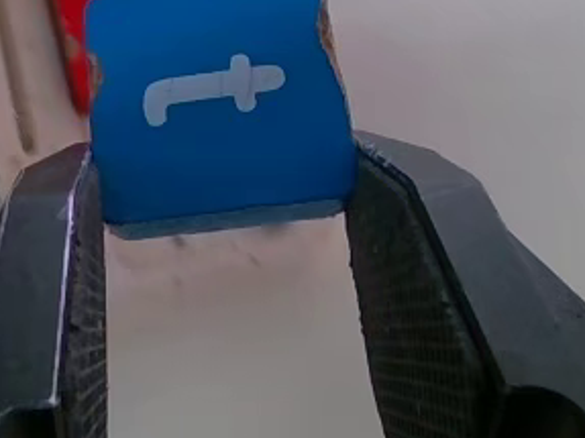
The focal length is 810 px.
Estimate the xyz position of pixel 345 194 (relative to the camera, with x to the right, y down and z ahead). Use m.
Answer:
(0.006, -0.003, 0.097)

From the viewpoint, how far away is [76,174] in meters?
0.09

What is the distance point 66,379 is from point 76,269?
1.1 cm

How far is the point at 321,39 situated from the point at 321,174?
0.02 m

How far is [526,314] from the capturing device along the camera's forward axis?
6.8cm

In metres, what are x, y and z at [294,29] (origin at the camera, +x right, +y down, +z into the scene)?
(0.000, -0.024, 0.102)

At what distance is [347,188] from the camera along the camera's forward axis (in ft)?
0.32

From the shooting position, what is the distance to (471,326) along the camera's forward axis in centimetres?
6.7

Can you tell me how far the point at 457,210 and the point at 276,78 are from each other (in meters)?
0.03

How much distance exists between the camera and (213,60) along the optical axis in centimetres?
10.0

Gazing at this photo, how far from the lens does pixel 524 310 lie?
68 millimetres

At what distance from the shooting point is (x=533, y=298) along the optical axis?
69 mm

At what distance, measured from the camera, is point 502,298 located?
6.9 cm

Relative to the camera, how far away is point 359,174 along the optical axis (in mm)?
95

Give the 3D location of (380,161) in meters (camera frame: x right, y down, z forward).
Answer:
(0.009, -0.006, 0.090)
